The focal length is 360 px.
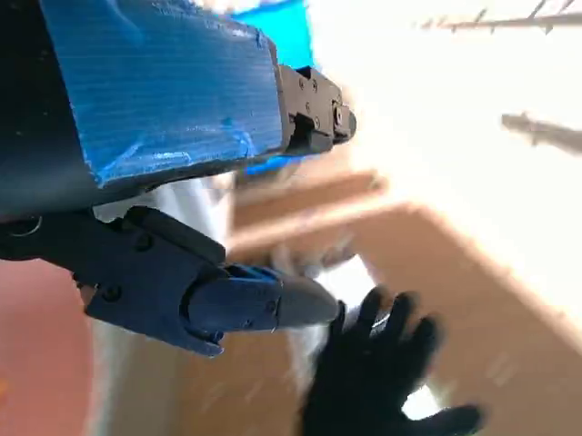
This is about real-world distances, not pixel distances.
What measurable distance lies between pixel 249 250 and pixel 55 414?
11.431ft

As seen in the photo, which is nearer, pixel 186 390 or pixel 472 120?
pixel 186 390

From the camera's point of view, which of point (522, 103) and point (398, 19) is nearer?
point (522, 103)

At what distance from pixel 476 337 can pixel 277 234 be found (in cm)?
214.1

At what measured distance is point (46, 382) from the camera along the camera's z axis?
259 mm

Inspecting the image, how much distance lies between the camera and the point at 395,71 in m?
4.316

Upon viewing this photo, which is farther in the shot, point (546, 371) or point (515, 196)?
point (515, 196)

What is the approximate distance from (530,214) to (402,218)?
112.4cm

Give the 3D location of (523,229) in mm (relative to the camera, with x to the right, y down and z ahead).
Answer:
(2023, 79, 3062)

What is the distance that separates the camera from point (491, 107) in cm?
306.4

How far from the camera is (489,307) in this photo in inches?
100.09

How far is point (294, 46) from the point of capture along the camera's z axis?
1.144 m

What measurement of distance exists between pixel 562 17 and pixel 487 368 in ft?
7.376

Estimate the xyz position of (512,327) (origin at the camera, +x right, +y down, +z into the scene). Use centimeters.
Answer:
(149.6, 72.1, 237.3)

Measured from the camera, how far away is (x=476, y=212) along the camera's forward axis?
3553 millimetres

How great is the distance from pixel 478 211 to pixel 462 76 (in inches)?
51.12

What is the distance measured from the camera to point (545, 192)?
277.7 centimetres

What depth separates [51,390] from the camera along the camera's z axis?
0.844ft

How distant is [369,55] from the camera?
4437mm

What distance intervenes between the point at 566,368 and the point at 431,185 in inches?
93.45

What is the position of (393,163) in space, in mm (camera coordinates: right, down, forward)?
(1379, -751, 4750)

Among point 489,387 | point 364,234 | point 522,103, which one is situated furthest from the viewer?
point 364,234

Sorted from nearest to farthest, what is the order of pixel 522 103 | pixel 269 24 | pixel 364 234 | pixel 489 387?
pixel 269 24 < pixel 489 387 < pixel 522 103 < pixel 364 234
